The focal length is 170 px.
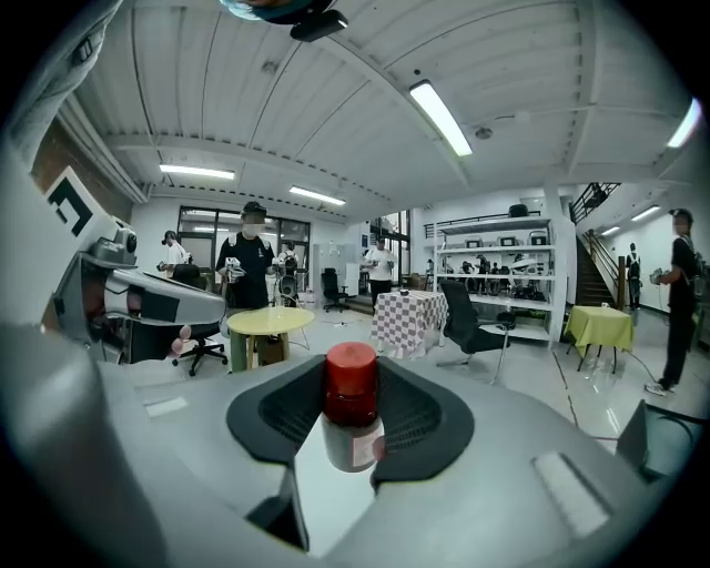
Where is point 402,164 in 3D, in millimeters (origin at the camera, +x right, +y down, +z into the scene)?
(821, -1947, 2504)

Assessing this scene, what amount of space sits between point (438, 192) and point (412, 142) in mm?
1630

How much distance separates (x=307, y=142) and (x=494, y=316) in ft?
14.134

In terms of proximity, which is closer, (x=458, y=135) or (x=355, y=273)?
(x=458, y=135)

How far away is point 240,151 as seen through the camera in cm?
182.5

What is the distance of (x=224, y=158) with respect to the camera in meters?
1.826

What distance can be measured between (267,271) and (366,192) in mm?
3038

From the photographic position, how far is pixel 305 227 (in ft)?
16.520

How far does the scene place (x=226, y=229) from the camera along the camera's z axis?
11.824ft

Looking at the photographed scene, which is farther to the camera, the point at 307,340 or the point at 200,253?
the point at 200,253

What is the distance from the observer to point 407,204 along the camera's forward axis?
3817mm

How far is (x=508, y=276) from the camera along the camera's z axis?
6.320ft

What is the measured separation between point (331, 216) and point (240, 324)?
4.707 meters

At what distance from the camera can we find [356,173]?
2.858 meters

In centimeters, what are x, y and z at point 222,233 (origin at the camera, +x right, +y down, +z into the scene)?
(-333.1, -113.0, 353.7)

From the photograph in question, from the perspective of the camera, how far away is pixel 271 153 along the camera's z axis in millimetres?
2126

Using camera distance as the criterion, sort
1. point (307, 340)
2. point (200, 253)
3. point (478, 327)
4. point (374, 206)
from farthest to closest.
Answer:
point (374, 206) → point (200, 253) → point (307, 340) → point (478, 327)
